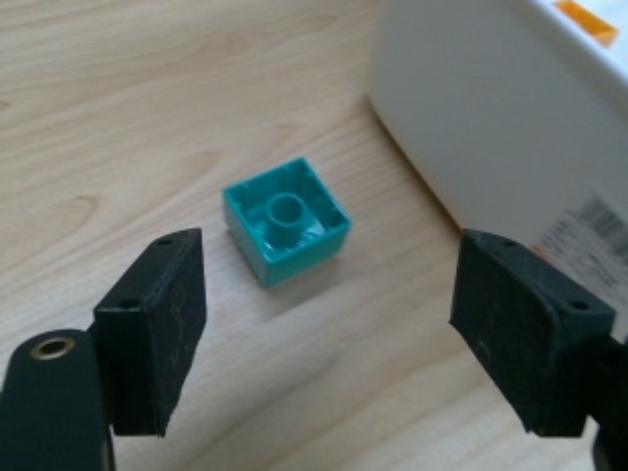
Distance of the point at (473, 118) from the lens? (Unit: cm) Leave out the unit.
13.5
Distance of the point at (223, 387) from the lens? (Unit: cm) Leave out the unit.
13.4
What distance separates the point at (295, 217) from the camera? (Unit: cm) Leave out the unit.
15.0
